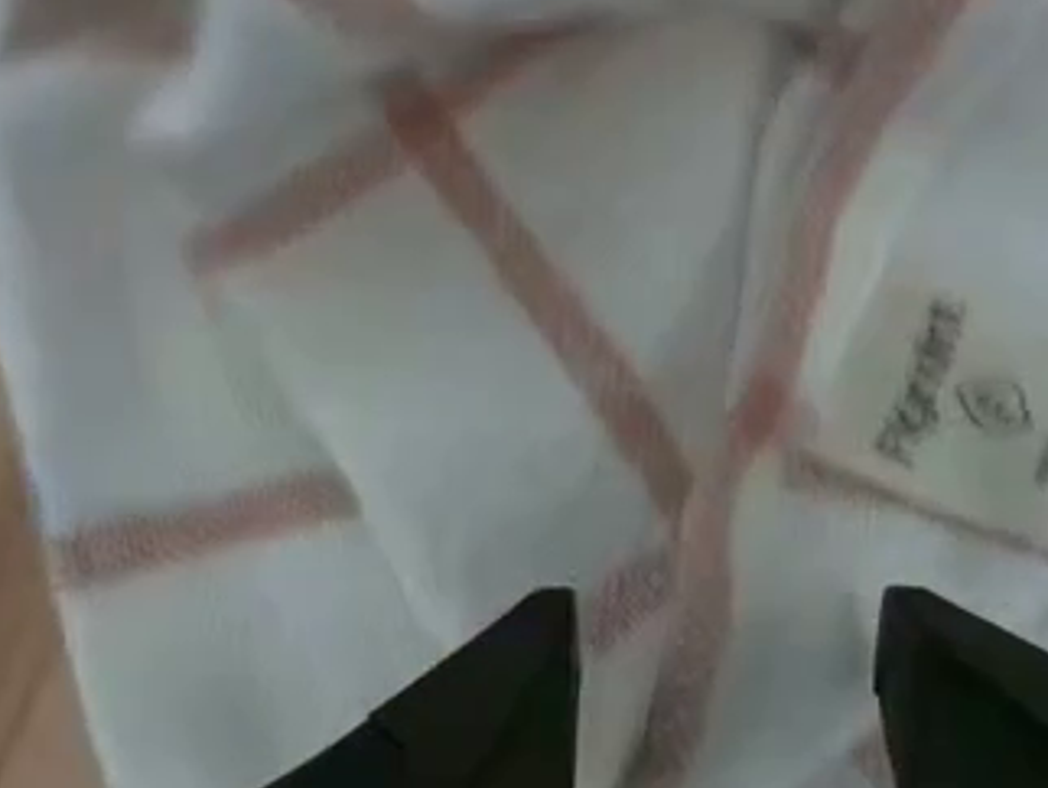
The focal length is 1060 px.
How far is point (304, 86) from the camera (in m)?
0.115
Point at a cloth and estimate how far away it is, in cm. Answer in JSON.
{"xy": [450, 157], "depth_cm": 12.1}
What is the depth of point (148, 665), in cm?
12.3
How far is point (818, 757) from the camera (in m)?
0.123
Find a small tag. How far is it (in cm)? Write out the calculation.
Position in the image: (965, 395)
Opposite edges: (930, 501), (998, 314)
Span in pixels = sqrt((998 - 930)**2 + (501 - 314)**2) = 199 px
Actual span ~ 2.3 cm
Depth = focal length * actual span / span in pixels = 1060 * 2.3 / 199 = 12.3 cm
